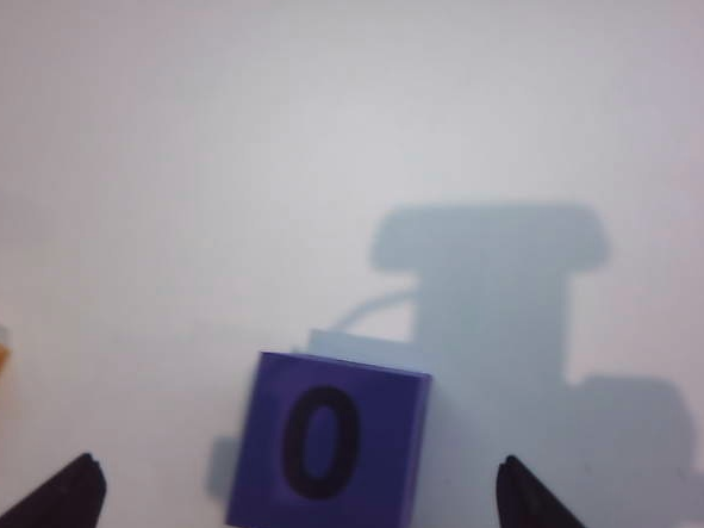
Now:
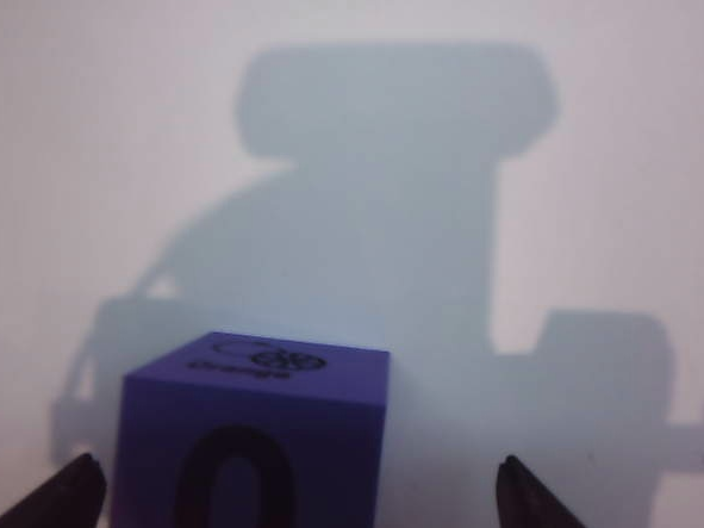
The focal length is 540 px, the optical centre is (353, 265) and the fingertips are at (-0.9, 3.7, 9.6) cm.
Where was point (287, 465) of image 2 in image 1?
[359, 413]
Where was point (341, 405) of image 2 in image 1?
[395, 377]
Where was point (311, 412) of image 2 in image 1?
[377, 380]
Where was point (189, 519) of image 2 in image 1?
[295, 445]
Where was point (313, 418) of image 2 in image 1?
[378, 384]
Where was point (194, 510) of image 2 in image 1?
[299, 440]
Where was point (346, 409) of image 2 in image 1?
[398, 379]
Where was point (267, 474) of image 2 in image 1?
[346, 418]
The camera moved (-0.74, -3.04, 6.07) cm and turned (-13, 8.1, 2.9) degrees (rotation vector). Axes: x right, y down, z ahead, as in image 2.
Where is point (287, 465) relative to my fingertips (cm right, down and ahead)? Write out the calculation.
Same point in image 1: (359, 413)
Lens distortion: small
Without the rotation = (359, 413) rotated by (13, -8.1, -2.9) degrees = (287, 289)
Parallax in y = 289 - 465 = -176 px
Pixels from centre = 289 - 265 = 24 px
Depth = (focal length × move down - pixels from centre × move ahead) / parallax = (540 × (-3.04) - 24 × 6.07) / (-176) = (-1641.6 - 145.68) / (-176) = -1787.28 / (-176) = 10.2 cm
Right of the camera = (x - centre x) × depth / focal length = (287 - 353) × 10.2 / 540 = -1.2 cm
Down from the camera = (y - centre y) × depth / focal length = (465 - 265) × 10.2 / 540 = 3.8 cm
Offset = (right, down, depth) - fingertips = (-1.2, 3.8, 10.2) - (-0.9, 3.7, 9.6) = (-0.3, 0.1, 0.6) cm
Would the fingertips close on that exact spot? maybe
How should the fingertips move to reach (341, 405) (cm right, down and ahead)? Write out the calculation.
Same point in image 1: (395, 377)
Lens distortion: small
Without the rotation = (395, 377) rotated by (13, -8.1, -2.9) degrees = (321, 252)
Parallax in y = 252 - 405 = -153 px
Pixels from centre = 252 - 265 = -13 px
Depth = (focal length × move down - pixels from centre × move ahead) / parallax = (540 × (-3.04) - (-13) × 6.07) / (-153) = (-1641.6 - (-78.91)) / (-153) = -1562.69 / (-153) = 10.2 cm
Right of the camera = (x - centre x) × depth / focal length = (341 - 353) × 10.2 / 540 = -0.2 cm
Down from the camera = (y - centre y) × depth / focal length = (405 - 265) × 10.2 / 540 = 2.6 cm
Offset = (right, down, depth) - fingertips = (-0.2, 2.6, 10.2) - (-0.9, 3.7, 9.6) = (0.7, -1.1, 0.6) cm
Would the fingertips close on that exact spot? maybe
